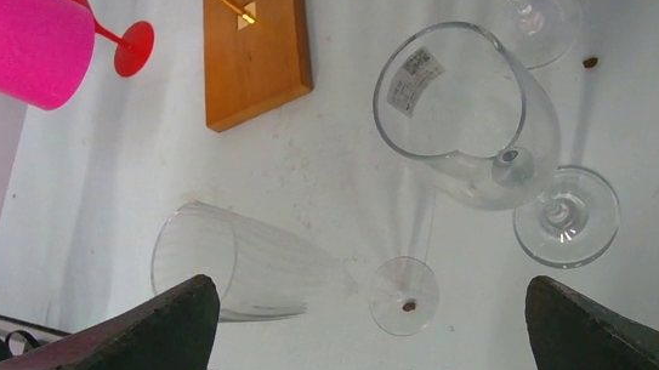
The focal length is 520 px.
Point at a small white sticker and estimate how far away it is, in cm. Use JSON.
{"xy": [414, 66], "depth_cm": 18.7}
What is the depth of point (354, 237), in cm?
43.2
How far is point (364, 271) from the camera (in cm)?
42.1
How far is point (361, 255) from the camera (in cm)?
42.5
